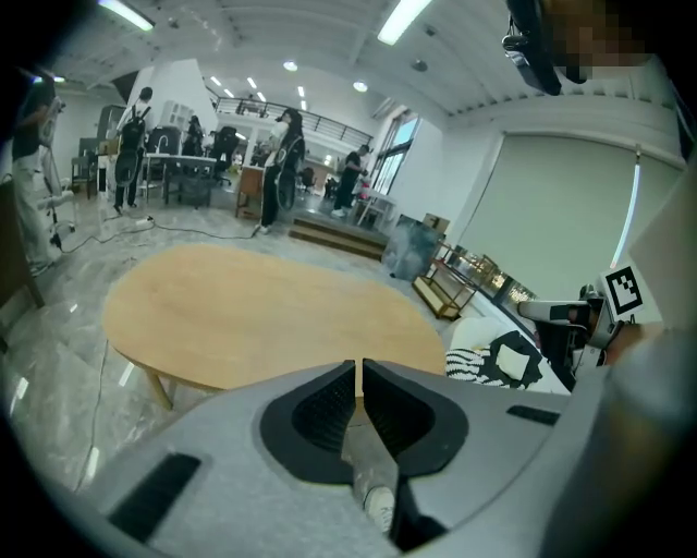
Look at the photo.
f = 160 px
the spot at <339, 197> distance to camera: 3178 millimetres
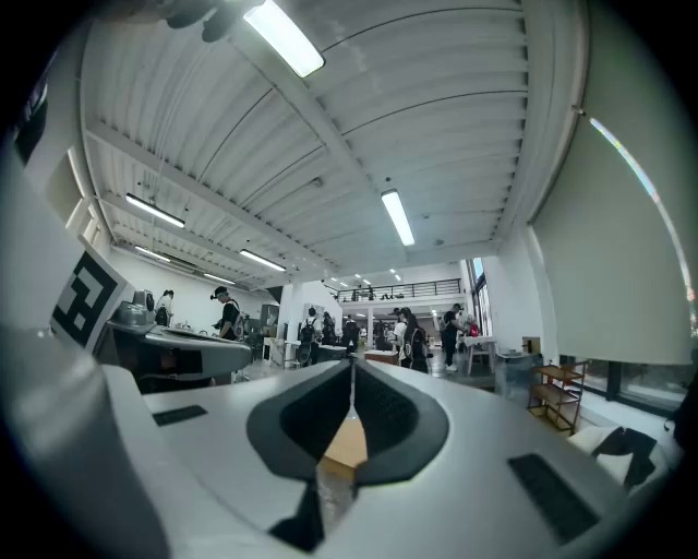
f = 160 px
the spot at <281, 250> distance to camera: 3546 millimetres
